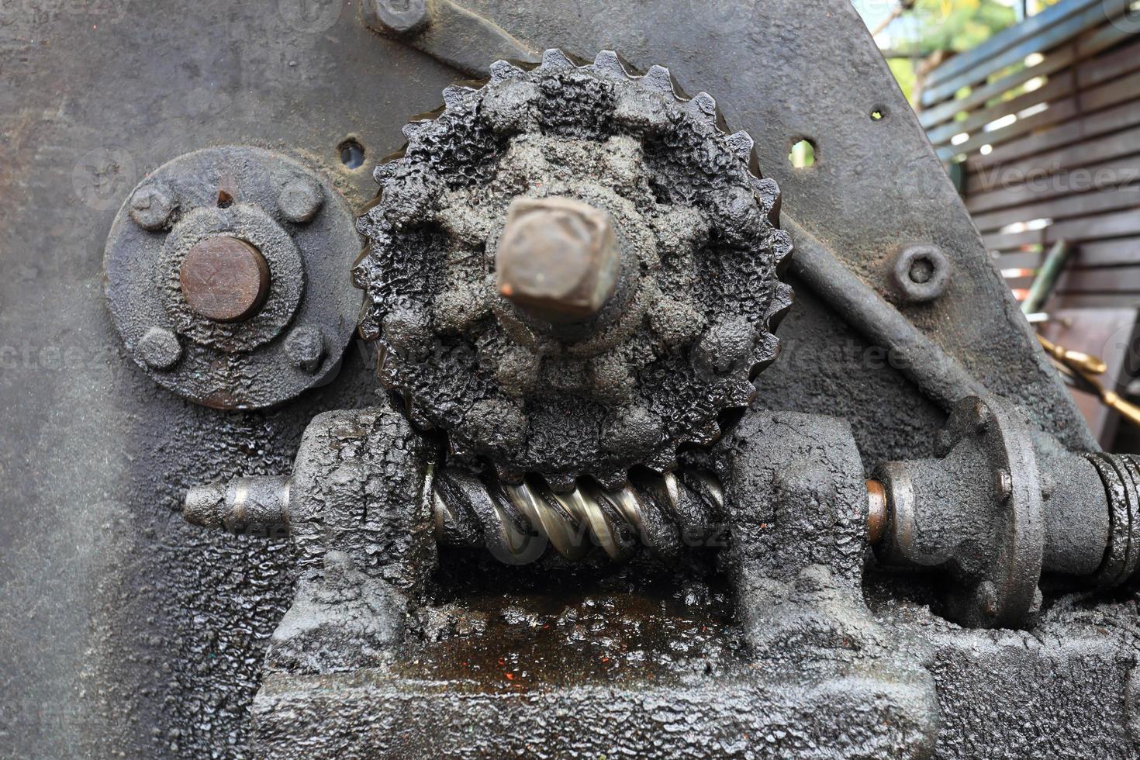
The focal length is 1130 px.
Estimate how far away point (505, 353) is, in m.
0.432
